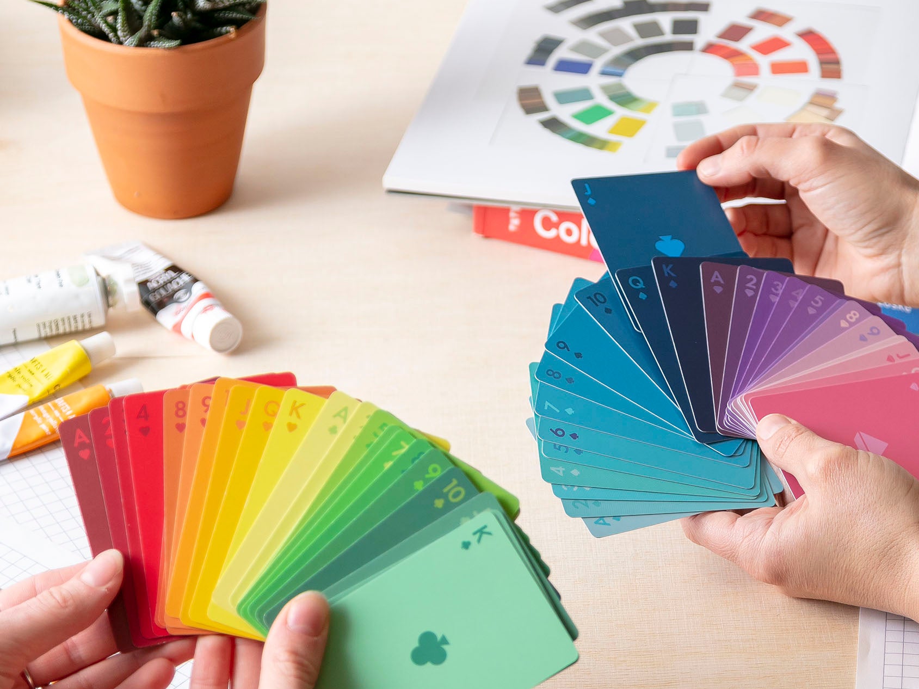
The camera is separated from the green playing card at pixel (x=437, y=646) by 577 millimetres.
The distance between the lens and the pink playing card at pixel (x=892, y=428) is 676 millimetres.
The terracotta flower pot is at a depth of 773 millimetres.
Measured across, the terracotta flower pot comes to 118 millimetres.
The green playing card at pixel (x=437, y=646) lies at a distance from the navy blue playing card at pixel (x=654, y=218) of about 261 millimetres.
